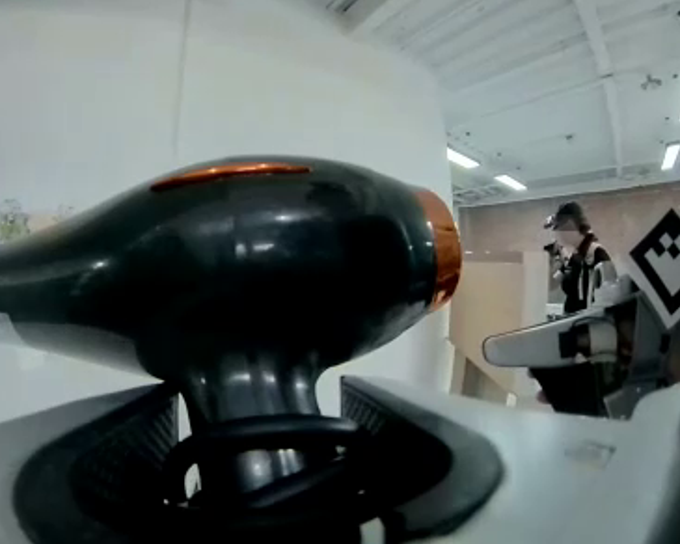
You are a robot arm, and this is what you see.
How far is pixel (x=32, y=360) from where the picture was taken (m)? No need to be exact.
0.54 m
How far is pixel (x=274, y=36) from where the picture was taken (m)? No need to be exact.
1.15 m
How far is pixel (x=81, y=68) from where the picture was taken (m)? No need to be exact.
0.60 m
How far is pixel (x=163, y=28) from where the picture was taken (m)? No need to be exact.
0.79 m
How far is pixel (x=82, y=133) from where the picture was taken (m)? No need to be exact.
0.65 m
